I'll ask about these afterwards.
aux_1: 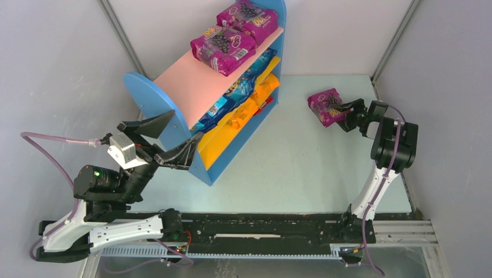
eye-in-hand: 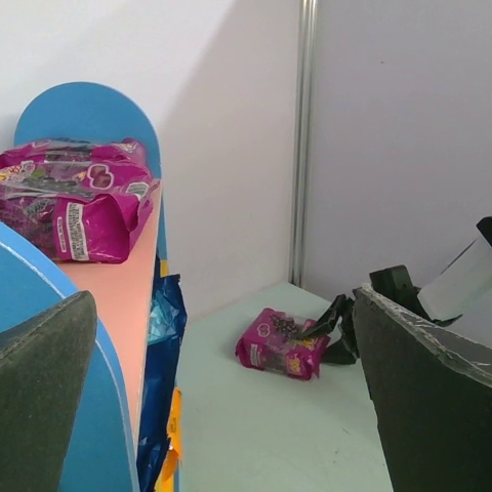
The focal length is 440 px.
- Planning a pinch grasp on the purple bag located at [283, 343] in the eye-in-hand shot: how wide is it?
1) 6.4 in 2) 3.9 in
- 1)
